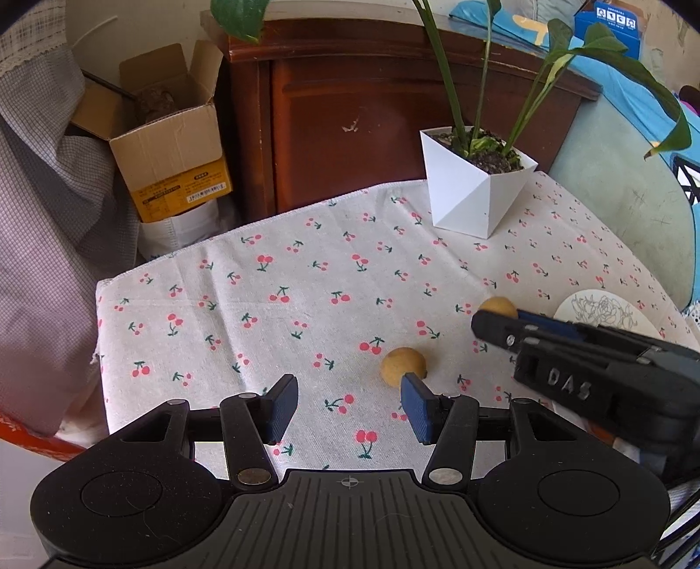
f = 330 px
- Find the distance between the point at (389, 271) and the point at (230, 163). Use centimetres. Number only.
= 27.1
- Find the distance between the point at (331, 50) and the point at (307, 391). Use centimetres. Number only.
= 22.2
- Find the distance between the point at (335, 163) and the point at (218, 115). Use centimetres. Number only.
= 18.0
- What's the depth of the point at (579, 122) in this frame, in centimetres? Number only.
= 35.4
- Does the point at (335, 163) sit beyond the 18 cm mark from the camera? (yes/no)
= Yes
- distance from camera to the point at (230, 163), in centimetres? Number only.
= 37.8
